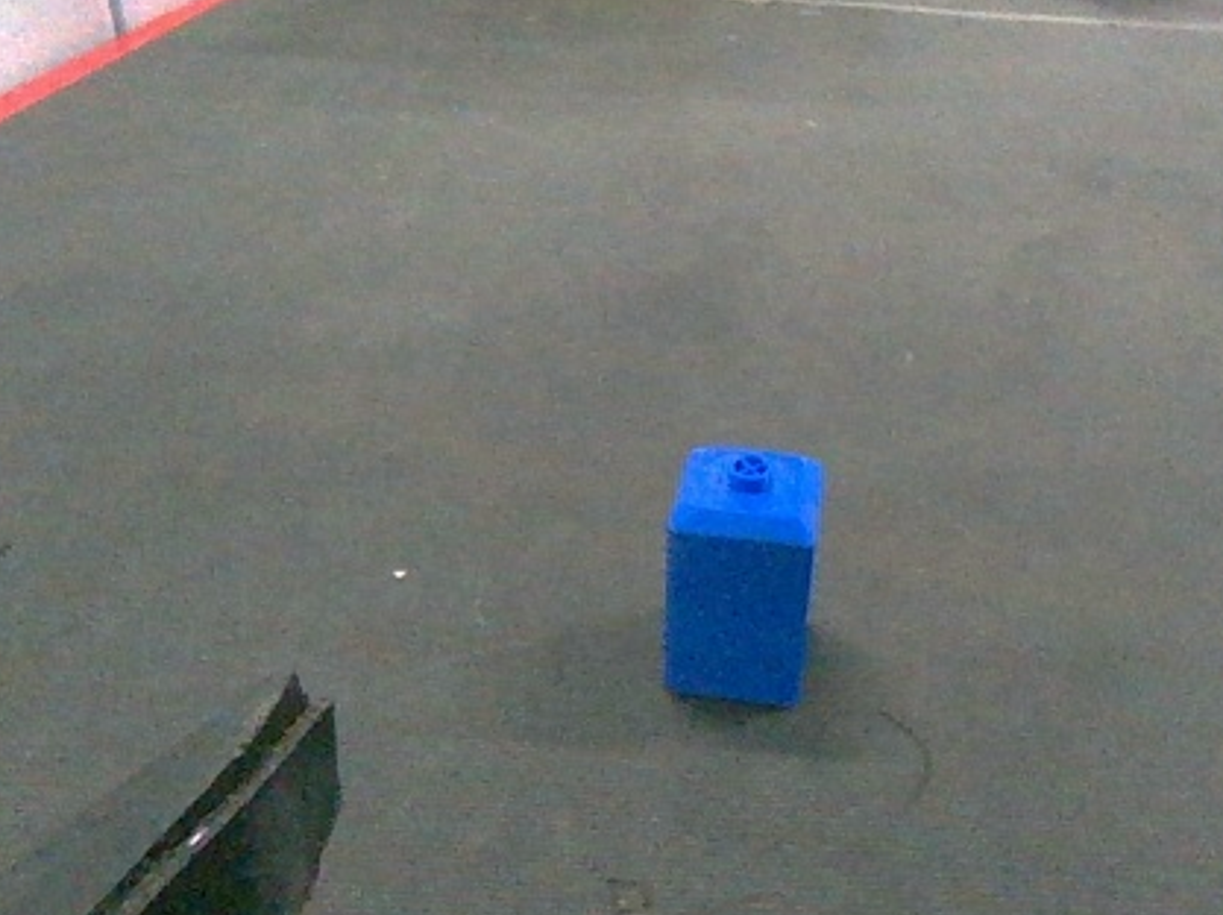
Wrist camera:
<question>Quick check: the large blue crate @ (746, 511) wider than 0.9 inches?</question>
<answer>Yep</answer>
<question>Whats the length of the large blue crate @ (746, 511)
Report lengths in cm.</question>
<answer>I make the large blue crate @ (746, 511) about 8.2 centimetres.</answer>
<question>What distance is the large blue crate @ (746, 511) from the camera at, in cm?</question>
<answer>Estimated at 35.3 centimetres.</answer>
